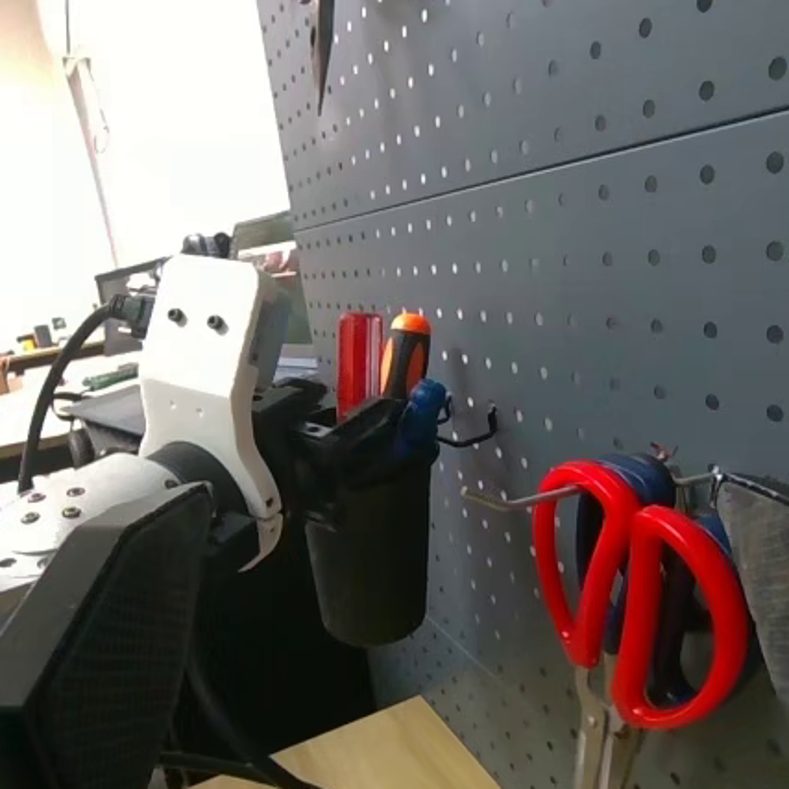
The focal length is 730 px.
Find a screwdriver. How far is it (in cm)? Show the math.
Pixel: (409, 342)
Opposite edges: (399, 397), (412, 315)
Span in the image = √((412 − 399)² + (397 − 315)²) = 83 px
Real span ≈ 4.1 cm
Distance from the camera = focal length × real span ÷ span in the image = 730 × 4.1 ÷ 83 = 36.1 cm
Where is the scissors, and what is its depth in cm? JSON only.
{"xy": [647, 536], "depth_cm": 23.7}
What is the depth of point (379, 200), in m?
0.45
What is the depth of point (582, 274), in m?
0.29
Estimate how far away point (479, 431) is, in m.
0.42
